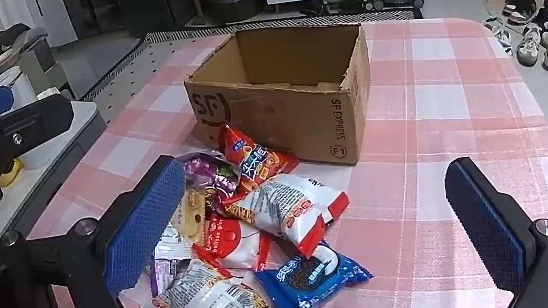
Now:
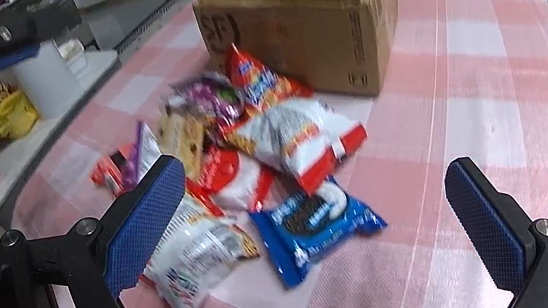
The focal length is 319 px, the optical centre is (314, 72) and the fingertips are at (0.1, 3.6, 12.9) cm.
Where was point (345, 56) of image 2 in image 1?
[327, 133]
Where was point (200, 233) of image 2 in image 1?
[219, 295]
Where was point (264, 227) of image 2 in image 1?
[269, 283]
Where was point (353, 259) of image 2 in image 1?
[346, 305]
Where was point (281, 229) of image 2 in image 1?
[284, 285]
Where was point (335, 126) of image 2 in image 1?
[324, 198]
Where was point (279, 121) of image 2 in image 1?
[276, 196]
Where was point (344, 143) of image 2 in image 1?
[330, 210]
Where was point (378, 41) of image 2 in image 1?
[355, 117]
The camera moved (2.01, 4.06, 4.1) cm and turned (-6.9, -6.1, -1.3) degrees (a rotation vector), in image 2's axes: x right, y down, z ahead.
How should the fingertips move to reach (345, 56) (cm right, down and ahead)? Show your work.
In image 1: (327, 133)
Lens distortion: small
With the camera's turn undone = (327, 133) rotated by (6.9, 6.1, 1.3) degrees = (360, 95)
Shift in y = 95 - 56 = 39 px
Pixels from centre = 95 - 72 = 23 px
Depth = (focal length · move down - pixels from centre · move ahead) / shift = (319 · 4.06 - 23 · 4.1) / 39 = (1295.14 - 94.3) / 39 = 1200.84 / 39 = 30.8 cm
Right of the camera = (x - centre x) · depth / focal length = (345 - 314) · 30.8 / 319 = 3.0 cm
Down from the camera = (y - centre y) · depth / focal length = (56 - 72) · 30.8 / 319 = -1.5 cm
Offset = (right, down, depth) - fingertips = (3.0, -1.5, 30.8) - (0.1, 3.6, 12.9) = (2.9, -5.1, 17.9) cm
Would closing now pinch that exact spot? no
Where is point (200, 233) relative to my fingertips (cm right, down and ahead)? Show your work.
In image 1: (219, 295)
Lens distortion: too large to triangulate
Depth ≈ 18.8 cm
Right of the camera ≈ -7.8 cm
Down from the camera ≈ 11.1 cm
Offset = (right, down, depth) - fingertips = (-7.8, 11.1, 18.8) - (0.1, 3.6, 12.9) = (-7.9, 7.5, 5.9) cm
Would closing now pinch that exact spot? no
